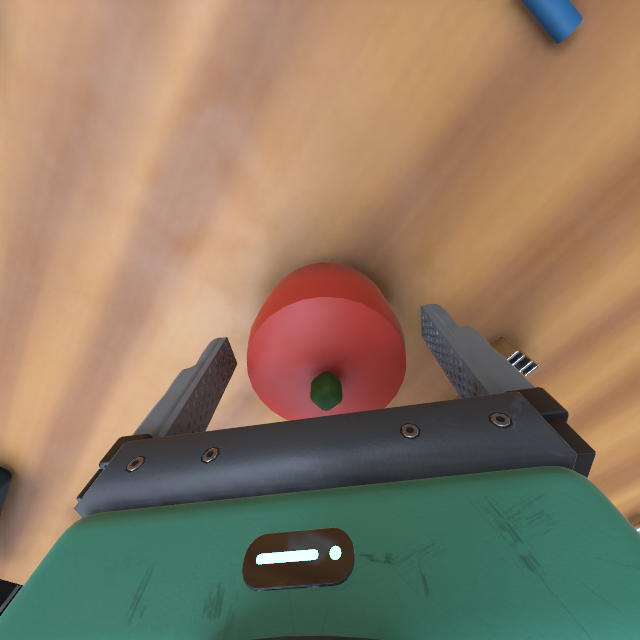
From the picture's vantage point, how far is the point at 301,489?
6.1cm

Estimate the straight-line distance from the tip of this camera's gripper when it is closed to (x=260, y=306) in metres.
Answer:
0.054

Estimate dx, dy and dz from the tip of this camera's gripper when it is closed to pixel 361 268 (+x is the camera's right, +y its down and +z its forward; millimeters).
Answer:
(24, -42, 15)

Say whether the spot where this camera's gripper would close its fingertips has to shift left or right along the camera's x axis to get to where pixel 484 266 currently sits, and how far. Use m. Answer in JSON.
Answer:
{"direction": "right", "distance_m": 0.102}

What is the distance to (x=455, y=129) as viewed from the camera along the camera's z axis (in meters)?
0.146

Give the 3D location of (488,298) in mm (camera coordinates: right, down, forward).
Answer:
(112, -14, 187)

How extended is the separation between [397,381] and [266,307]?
0.247ft

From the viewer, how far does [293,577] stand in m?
0.045

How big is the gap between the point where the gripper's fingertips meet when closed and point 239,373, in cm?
8.9

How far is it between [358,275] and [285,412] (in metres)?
0.085

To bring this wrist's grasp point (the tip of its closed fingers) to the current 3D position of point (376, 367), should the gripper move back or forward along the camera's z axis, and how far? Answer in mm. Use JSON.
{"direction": "back", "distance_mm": 33}

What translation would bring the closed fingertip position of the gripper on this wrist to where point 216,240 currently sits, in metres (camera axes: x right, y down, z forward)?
(-0.066, -0.058, 0.009)

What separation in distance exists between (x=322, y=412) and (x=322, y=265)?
81 mm

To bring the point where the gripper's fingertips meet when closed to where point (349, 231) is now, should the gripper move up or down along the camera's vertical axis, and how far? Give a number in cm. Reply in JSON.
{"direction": "up", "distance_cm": 6.3}

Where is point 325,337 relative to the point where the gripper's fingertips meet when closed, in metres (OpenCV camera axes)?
(0.000, -0.002, -0.040)

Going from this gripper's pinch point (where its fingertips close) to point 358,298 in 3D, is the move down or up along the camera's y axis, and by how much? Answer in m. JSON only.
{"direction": "up", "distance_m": 0.019}

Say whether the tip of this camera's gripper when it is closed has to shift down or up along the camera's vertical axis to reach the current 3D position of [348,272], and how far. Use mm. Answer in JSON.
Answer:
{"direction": "up", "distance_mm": 36}

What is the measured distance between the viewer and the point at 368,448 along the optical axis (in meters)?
0.065

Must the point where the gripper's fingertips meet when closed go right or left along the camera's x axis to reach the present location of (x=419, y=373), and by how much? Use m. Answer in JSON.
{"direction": "right", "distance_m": 0.074}

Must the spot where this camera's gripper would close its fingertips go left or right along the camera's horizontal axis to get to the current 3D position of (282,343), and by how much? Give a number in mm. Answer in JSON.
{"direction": "left", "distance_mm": 19}
